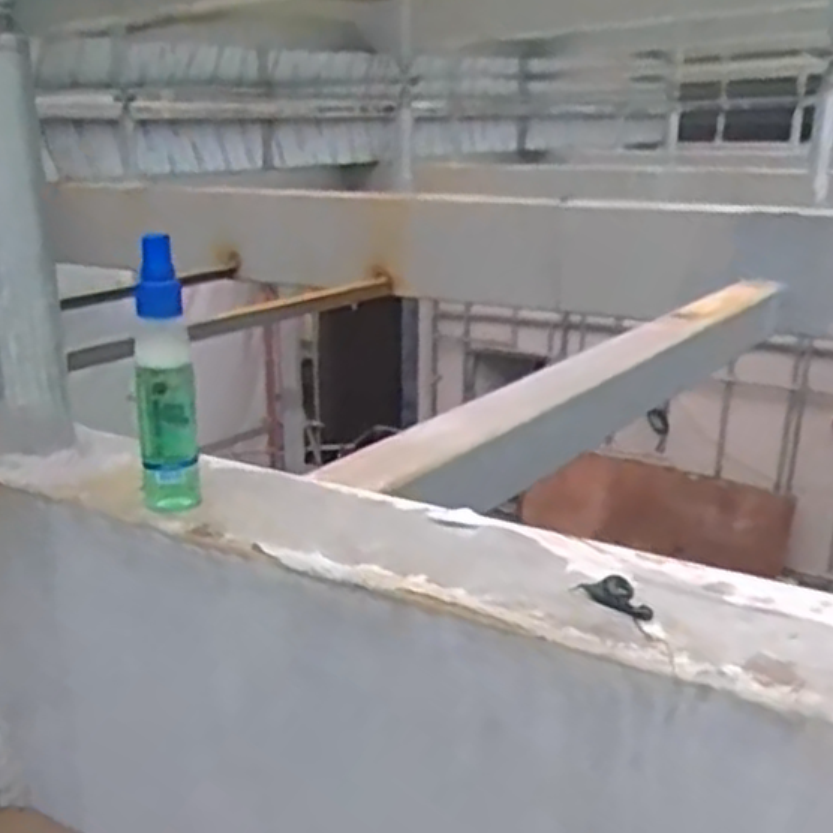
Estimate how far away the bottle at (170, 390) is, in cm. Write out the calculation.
Edges: (154, 233), (174, 514)
Actual size: about 14.0 cm
Size in pixels = sqrt((174 - 154)^2 + (514 - 233)^2) = 282 px
Focal length: about 1030 px
Distance = focal length * actual size / size in pixels = 1030 * 14.0 / 282 = 51.1 cm
